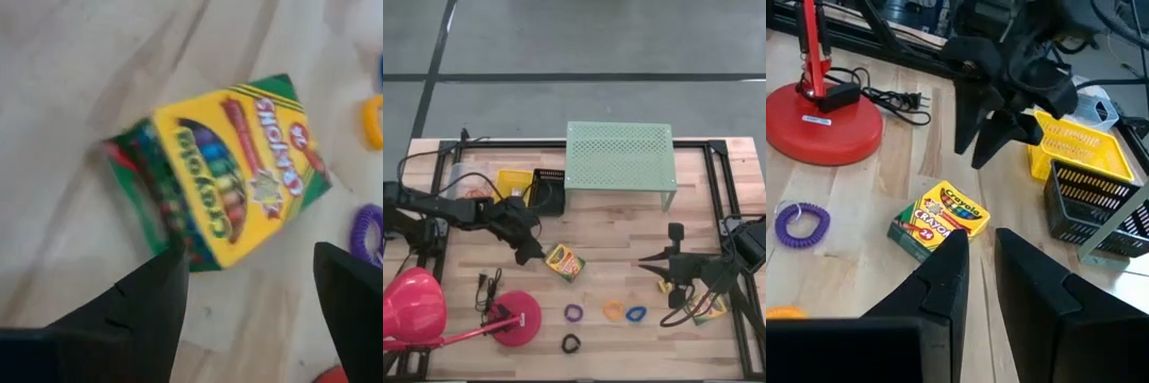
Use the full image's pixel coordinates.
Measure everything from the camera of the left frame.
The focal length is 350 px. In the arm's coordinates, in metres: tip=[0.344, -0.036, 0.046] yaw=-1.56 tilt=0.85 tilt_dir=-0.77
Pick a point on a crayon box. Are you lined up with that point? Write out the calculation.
Crayon box: pixel (221, 176)
Going straight down, the gripper lands at: (168, 259)
Error right in the image ≈ 0.014 m
Error up in the image ≈ 0.037 m
Image right, in the arm's axes = (cos(yaw), sin(yaw)) = (cos(-1.56), sin(-1.56)) = (0.011, -1.000)
Image up, in the arm's axes = (-sin(yaw), cos(yaw)) = (1.000, 0.011)
Move = error right · image right + error up · image up = 0.014 · (0.011, -1.000) + 0.037 · (1.000, 0.011) = (0.037, -0.014) m
Goal = tip + move = (0.344, -0.036) + (0.037, -0.014) = (0.381, -0.050) m
Length of the move = √(0.037² + (-0.014)²) = 0.040 m
Lined up (within 0.02 m)? 0.040 ≥ 0.02, so no
